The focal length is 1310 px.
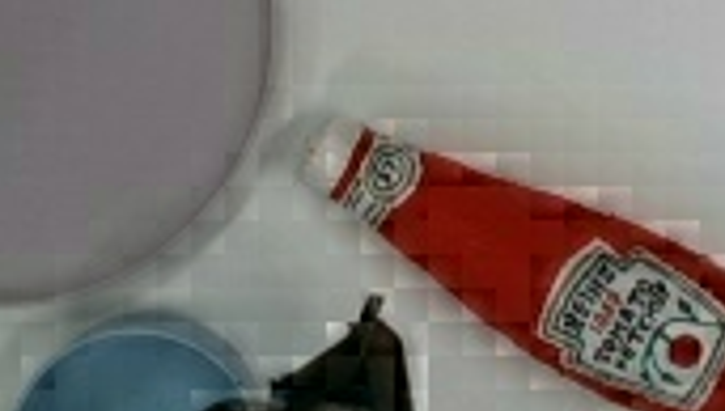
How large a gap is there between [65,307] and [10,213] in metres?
0.048

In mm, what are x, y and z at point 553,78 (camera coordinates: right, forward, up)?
(81, 553, 54)

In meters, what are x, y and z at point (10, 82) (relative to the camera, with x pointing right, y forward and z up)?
(-0.151, 0.557, 0.053)

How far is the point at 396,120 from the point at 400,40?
34mm

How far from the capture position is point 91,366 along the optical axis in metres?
0.558

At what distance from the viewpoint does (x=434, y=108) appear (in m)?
0.550

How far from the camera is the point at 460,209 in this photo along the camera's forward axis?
1.755 feet

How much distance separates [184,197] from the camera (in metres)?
0.555

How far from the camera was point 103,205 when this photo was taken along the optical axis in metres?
0.553

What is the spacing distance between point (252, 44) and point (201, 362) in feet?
0.450

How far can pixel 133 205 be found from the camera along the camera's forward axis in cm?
55.4

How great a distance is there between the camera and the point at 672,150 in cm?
55.7

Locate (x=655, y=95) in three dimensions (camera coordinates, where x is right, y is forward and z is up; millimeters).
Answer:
(124, 556, 47)

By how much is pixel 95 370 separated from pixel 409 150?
0.163 m

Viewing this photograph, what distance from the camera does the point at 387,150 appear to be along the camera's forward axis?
544mm

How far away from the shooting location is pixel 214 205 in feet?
1.856

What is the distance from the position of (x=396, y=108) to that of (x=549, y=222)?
0.080 meters
